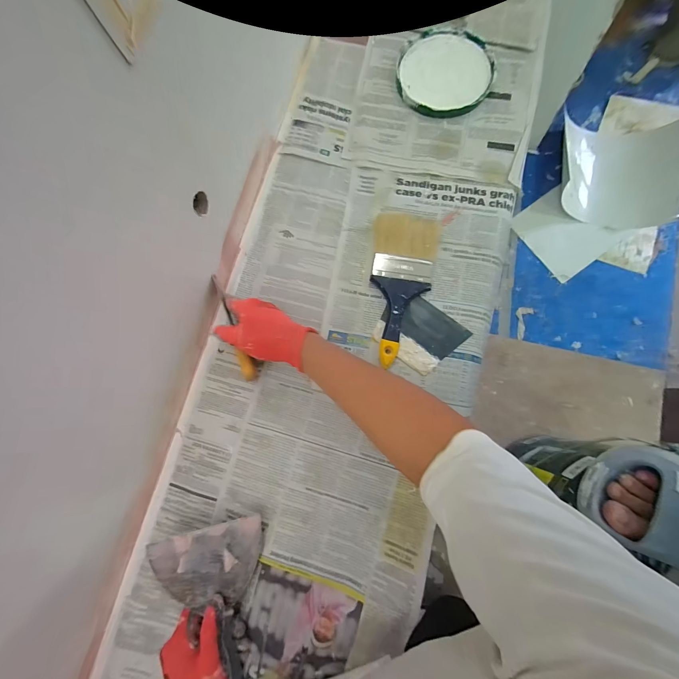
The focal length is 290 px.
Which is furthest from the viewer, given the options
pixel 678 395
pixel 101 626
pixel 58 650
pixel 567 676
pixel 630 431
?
pixel 678 395

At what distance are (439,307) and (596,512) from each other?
0.312 metres

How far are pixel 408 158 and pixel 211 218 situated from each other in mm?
354

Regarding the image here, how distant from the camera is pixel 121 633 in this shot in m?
0.424

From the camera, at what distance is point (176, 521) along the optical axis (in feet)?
1.478

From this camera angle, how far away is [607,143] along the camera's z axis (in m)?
1.480

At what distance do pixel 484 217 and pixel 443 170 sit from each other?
0.361ft

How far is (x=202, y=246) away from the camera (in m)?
0.460

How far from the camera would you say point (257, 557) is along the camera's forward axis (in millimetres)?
418

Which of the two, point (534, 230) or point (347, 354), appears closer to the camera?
point (347, 354)

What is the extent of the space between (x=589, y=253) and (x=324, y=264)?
1.479 metres

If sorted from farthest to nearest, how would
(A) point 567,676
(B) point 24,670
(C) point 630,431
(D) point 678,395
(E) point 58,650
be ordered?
(D) point 678,395, (C) point 630,431, (E) point 58,650, (B) point 24,670, (A) point 567,676

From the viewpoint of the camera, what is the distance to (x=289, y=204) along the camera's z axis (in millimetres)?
524

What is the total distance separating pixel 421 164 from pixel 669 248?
1634 mm

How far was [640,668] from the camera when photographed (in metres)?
0.114

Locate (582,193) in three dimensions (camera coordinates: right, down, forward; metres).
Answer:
(1.119, -0.672, 1.358)

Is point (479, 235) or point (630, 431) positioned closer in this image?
point (479, 235)

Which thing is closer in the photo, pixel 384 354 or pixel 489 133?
pixel 384 354

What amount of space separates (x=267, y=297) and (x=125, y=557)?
17.56 inches

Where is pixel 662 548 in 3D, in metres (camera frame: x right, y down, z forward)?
(0.336, 0.217, 0.306)

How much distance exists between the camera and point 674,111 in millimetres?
1372

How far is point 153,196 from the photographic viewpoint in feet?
1.303

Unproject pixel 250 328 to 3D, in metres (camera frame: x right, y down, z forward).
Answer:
(-0.117, -0.014, 0.388)
